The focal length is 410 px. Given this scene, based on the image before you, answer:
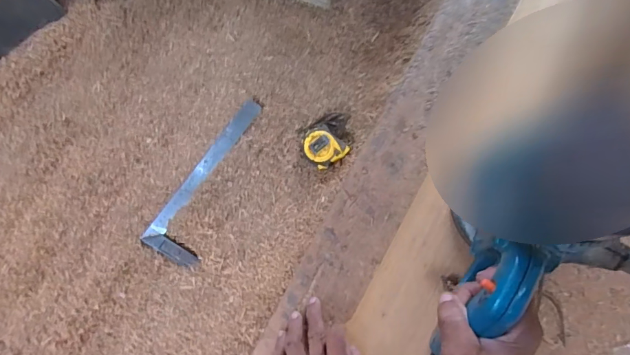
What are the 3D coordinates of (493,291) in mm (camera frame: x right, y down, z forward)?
(151, 96, 344)

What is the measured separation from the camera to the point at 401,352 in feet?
1.551

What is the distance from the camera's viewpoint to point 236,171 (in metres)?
0.705

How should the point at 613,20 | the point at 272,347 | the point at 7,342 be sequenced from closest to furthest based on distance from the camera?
the point at 272,347
the point at 7,342
the point at 613,20

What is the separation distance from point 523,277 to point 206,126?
1.771 ft

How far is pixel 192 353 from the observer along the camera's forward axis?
0.704 metres

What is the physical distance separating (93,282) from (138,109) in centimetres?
30.3

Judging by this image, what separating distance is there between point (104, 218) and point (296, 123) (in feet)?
1.193

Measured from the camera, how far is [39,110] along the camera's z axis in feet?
2.228

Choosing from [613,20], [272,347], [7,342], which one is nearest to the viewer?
[272,347]

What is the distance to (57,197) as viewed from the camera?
0.676 meters

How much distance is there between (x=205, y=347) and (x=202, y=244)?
173 mm

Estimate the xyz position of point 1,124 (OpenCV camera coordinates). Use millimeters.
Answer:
(-516, -87, 670)

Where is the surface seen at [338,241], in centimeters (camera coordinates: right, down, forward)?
(3.2, 8.5, 54.1)

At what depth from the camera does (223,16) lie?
747 millimetres

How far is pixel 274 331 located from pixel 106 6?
2.051 feet

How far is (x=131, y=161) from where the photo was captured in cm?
70.4

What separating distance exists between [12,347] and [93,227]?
228 mm

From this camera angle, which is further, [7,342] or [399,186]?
[7,342]

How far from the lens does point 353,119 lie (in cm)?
70.2

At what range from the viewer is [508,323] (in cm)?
34.0

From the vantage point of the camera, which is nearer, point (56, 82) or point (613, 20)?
point (56, 82)

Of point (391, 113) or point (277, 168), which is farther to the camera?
point (277, 168)
